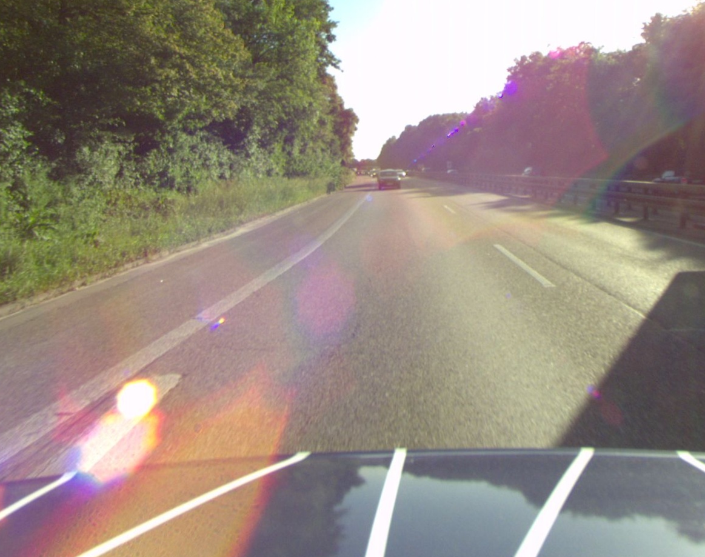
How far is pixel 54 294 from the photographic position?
8227mm

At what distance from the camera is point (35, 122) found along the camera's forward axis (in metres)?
12.9

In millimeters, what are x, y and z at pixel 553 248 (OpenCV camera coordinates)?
(4035, -601, 10737)

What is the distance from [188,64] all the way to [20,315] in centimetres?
1100

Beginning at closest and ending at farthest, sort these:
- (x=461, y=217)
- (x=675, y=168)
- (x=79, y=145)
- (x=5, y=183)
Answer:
(x=5, y=183) → (x=79, y=145) → (x=461, y=217) → (x=675, y=168)

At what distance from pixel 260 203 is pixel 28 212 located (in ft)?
28.0

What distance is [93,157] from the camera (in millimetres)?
15850

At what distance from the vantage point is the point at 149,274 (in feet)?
33.1

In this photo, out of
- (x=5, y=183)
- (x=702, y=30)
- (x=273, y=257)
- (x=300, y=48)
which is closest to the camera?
(x=273, y=257)

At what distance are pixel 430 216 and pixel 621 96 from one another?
40605 mm

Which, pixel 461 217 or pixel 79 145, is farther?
pixel 461 217

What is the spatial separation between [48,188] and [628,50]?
2562 inches

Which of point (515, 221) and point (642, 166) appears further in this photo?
point (642, 166)

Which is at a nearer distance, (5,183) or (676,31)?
(5,183)

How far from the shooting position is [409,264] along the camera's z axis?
32.3 ft

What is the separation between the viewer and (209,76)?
55.4ft

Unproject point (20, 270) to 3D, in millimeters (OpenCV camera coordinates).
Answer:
(-4537, -186, 8229)

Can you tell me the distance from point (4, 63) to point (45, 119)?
1693mm

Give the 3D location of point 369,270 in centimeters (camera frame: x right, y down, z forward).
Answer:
(35, -18, 952)

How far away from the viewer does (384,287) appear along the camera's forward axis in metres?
8.04

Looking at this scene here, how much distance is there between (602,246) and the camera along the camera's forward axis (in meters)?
10.6

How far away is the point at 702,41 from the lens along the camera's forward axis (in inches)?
1356

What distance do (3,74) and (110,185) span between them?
12.6 ft
